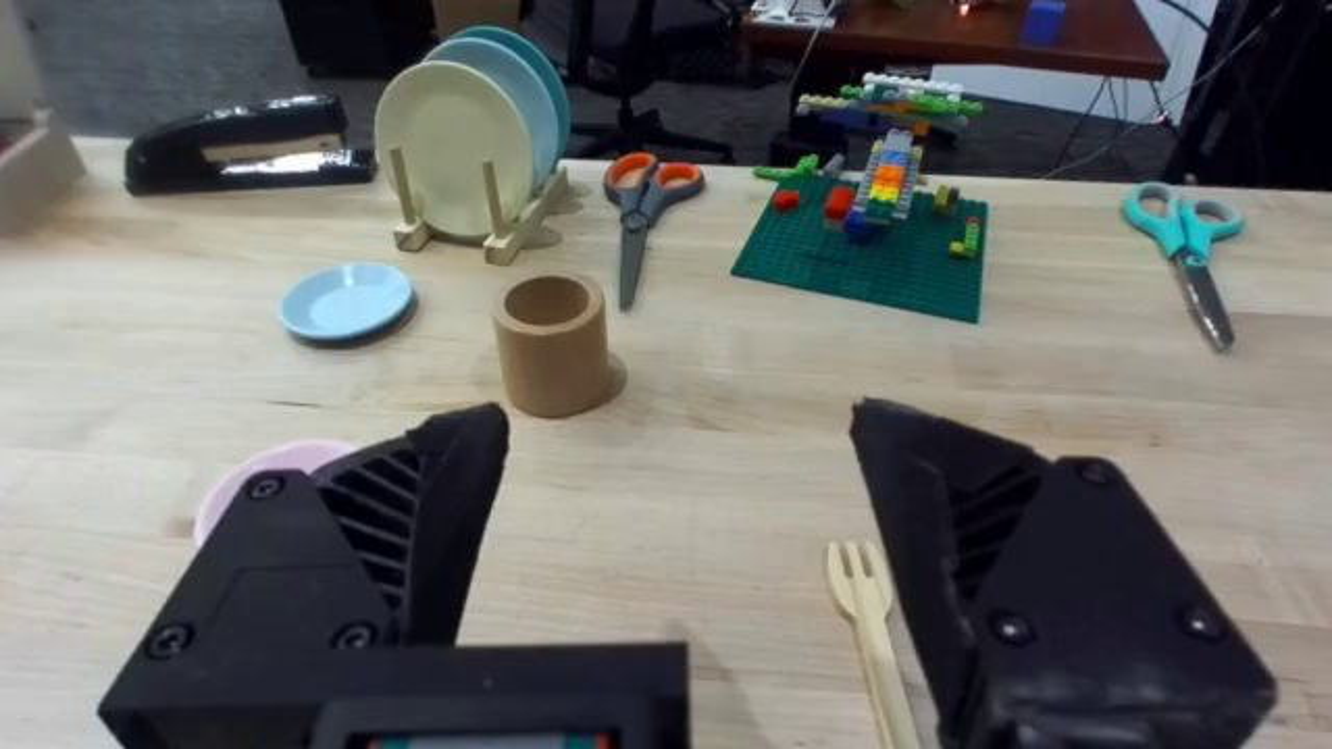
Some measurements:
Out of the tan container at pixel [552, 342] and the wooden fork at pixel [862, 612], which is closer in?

wooden fork

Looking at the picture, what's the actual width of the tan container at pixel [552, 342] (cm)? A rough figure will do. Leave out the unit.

6

